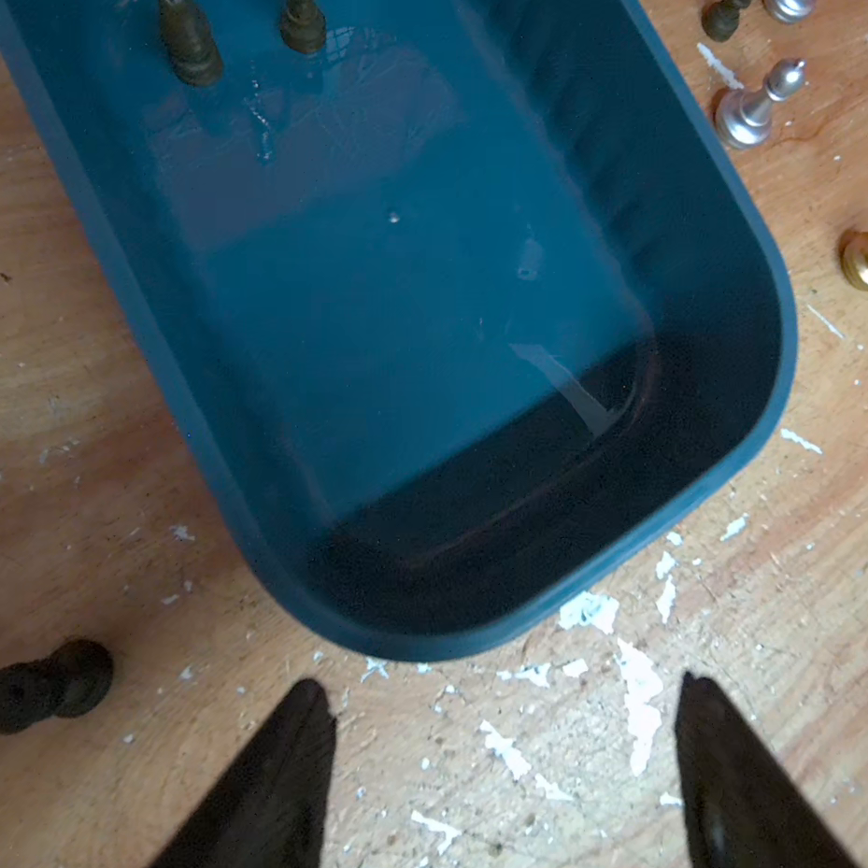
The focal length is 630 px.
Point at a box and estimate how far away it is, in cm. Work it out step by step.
Pixel: (782, 316)
Endpoints: (112, 291), (651, 24)
Size in the image = sqrt((651 - 112)**2 + (291 - 24)**2) = 602 px
Real size ~ 16.3 cm
Depth = focal length * real size / size in the image = 630 * 16.3 / 602 = 17.1 cm
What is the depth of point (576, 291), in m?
0.235
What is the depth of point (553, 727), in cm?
20.4
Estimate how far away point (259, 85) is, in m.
0.223
